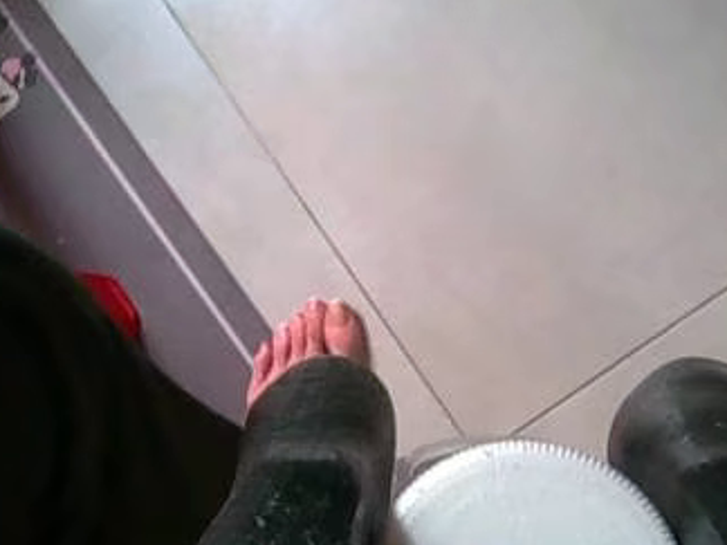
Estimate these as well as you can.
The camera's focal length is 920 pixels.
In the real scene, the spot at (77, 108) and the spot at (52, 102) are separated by 2.6 centimeters, point to point.
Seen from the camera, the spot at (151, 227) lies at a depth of 78.4 centimeters.
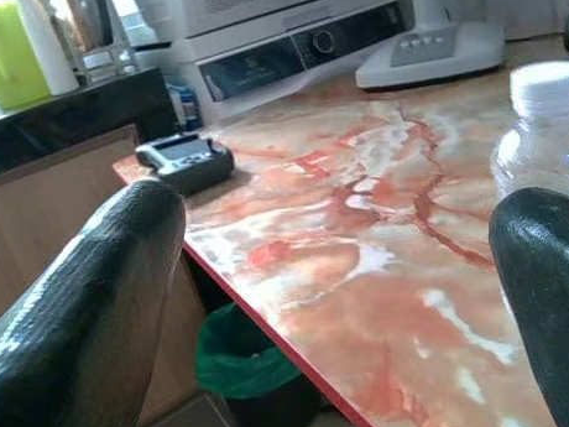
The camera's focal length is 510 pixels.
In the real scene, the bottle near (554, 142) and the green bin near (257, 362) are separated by 83.3 centimeters, point to point.
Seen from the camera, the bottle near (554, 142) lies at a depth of 21.8 centimeters.
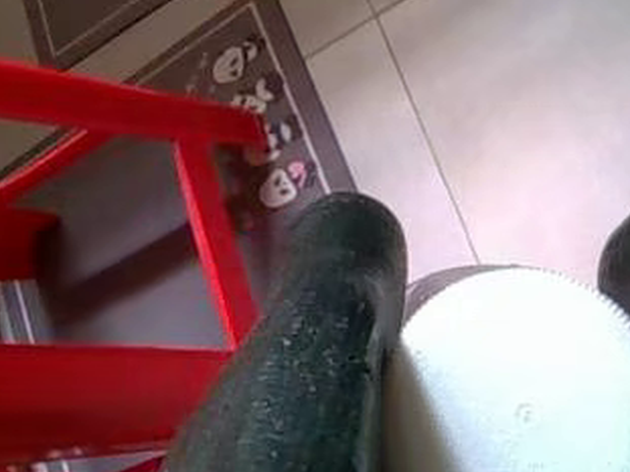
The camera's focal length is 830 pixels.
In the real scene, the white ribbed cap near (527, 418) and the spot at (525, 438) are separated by 0.2 centimeters, point to point.
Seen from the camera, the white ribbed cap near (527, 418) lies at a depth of 7.2 centimeters.
